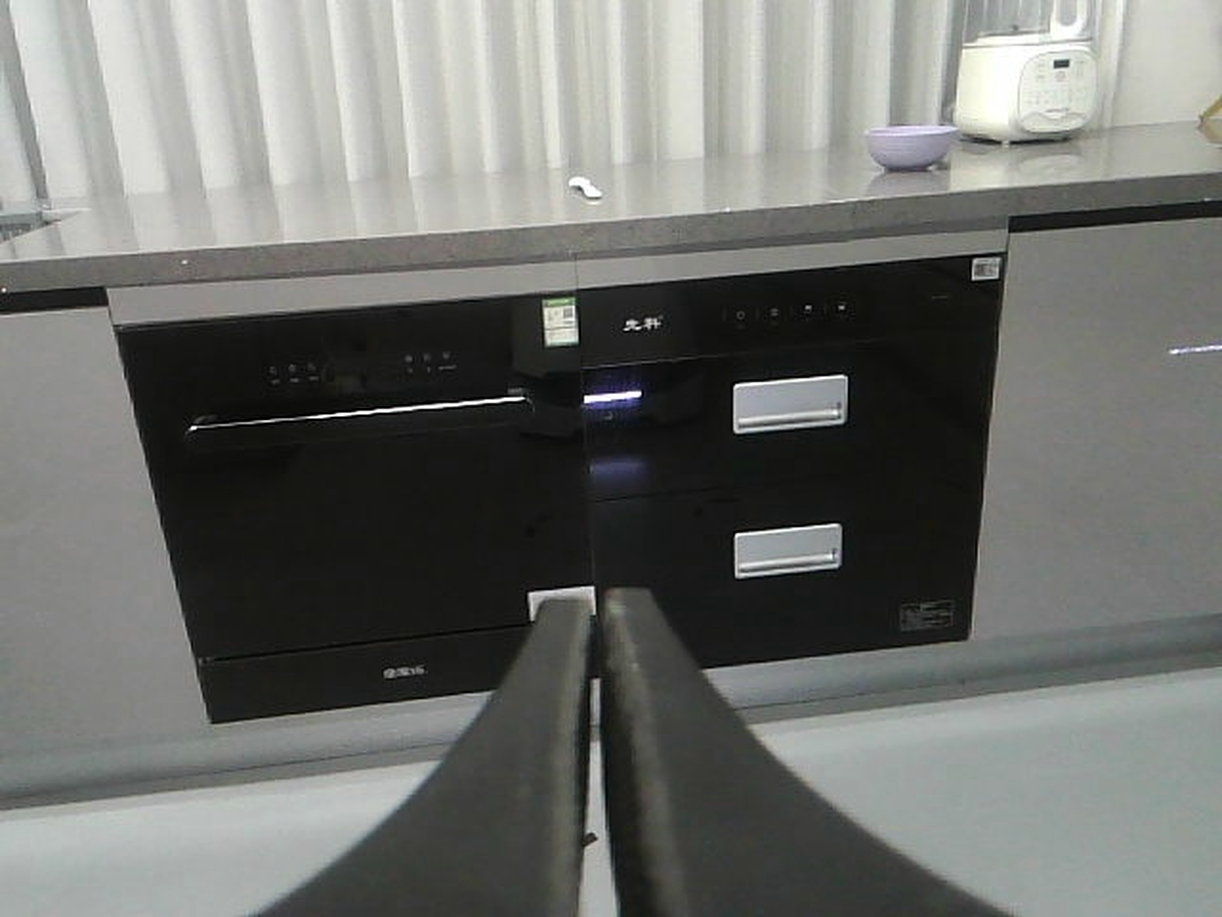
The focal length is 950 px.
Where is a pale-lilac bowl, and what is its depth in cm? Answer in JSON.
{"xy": [905, 144], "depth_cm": 139.5}
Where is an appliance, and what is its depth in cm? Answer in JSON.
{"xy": [1028, 75], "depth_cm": 160.8}
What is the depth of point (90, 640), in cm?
134.7
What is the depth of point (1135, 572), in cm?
150.8
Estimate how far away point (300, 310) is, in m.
1.19
